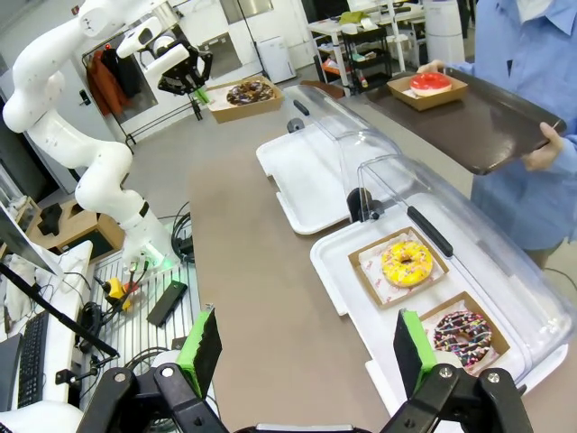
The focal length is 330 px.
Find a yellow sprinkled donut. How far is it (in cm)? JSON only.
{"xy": [407, 261], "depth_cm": 55.9}
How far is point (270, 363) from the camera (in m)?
0.53
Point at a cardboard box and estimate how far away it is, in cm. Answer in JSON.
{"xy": [231, 113], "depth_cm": 57.3}
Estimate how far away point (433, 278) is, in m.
0.53
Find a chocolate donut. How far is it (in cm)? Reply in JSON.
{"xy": [467, 325], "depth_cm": 42.8}
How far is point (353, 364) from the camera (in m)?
0.49
